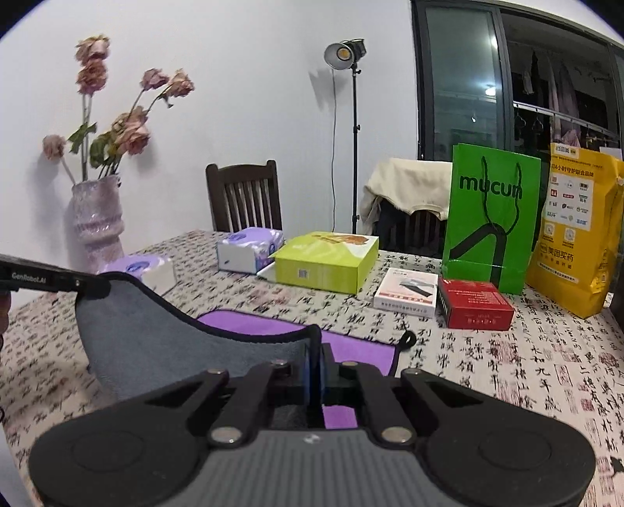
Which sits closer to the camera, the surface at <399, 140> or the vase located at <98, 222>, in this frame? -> vase located at <98, 222>
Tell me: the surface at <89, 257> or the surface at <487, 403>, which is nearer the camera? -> surface at <487, 403>
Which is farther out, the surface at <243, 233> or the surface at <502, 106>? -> surface at <502, 106>
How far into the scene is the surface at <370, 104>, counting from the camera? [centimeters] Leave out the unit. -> 164.7
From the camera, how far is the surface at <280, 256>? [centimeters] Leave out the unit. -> 52.1
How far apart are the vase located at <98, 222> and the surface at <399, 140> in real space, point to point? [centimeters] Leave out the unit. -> 176.5
